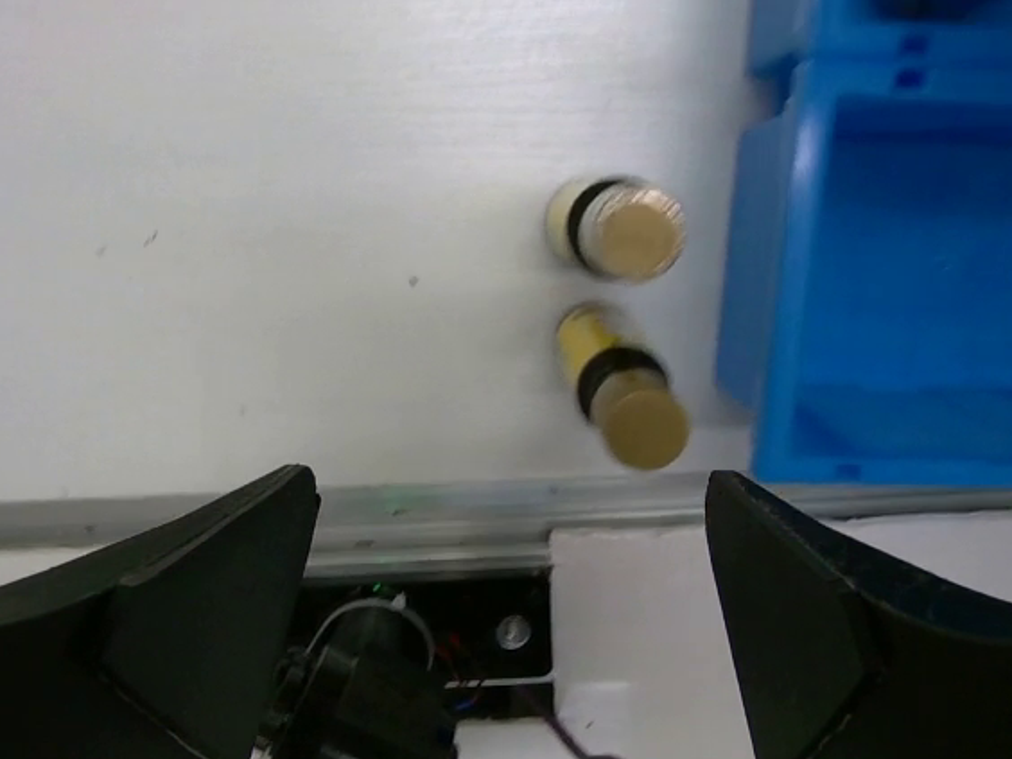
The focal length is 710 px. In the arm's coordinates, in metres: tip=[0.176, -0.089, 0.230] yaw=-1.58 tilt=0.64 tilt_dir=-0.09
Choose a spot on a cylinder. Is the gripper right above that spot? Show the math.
Cylinder: at (619, 381)
Going straight down, the gripper lands at: (500, 330)
Error right in the picture ≈ 0.039 m
Error up in the picture ≈ 0.003 m
Picture right, in the arm's axes = (cos(yaw), sin(yaw)) = (cos(-1.58), sin(-1.58)) = (-0.009, -1.000)
Picture up, in the arm's axes = (-sin(yaw), cos(yaw)) = (1.000, -0.009)
Move = error right · picture right + error up · picture up = 0.039 · (-0.009, -1.000) + 0.003 · (1.000, -0.009) = (0.003, -0.039) m
Goal = tip + move = (0.176, -0.089) + (0.003, -0.039) = (0.179, -0.128) m
Distance to move = √(0.003² + (-0.039)²) = 0.039 m
Lined up (within 0.02 m)? 0.039 ≥ 0.02, so no
